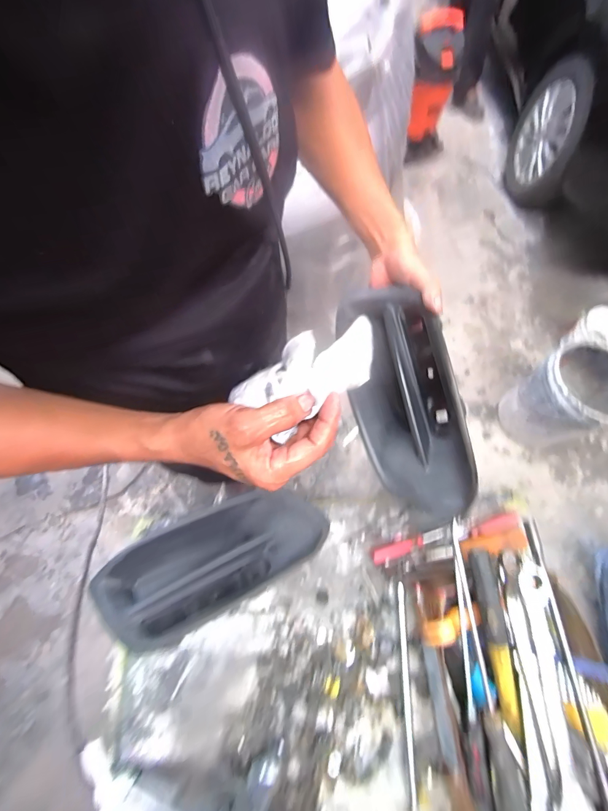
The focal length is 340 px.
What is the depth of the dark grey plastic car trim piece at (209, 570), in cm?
47.0
